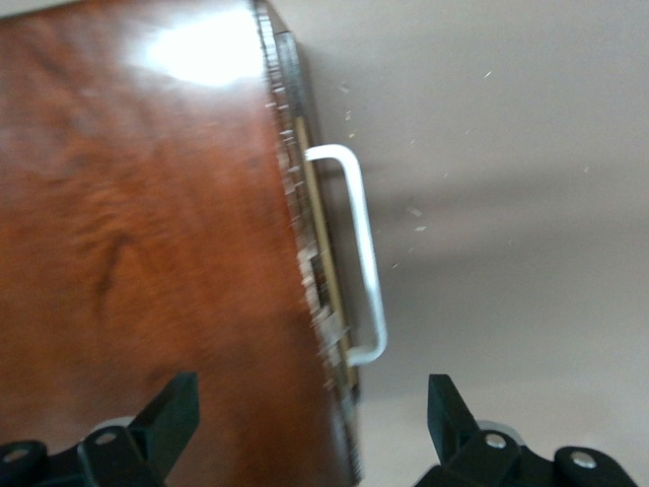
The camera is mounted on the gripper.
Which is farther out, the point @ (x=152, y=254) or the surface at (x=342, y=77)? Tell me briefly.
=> The surface at (x=342, y=77) is further.
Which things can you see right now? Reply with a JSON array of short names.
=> ["wooden furniture with a glossy brown top", "white handle", "pale floor", "black gripper fingers"]
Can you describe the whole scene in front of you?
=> A piece of furniture with a shiny, reddish-brown wood-grain top fills the left side, and a bright light reflects off it. A white curved handle sticks out from its worn-looking edge, over a pale grey floor dotted with small specks. The two black fingers of my gripper reach in from the bottom corners.
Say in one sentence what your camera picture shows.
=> A glossy reddish-brown wooden surface with a white handle on its side is seen from above a pale, speckled floor, with my black gripper fingers at the bottom.
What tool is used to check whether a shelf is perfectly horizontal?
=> A spirit level
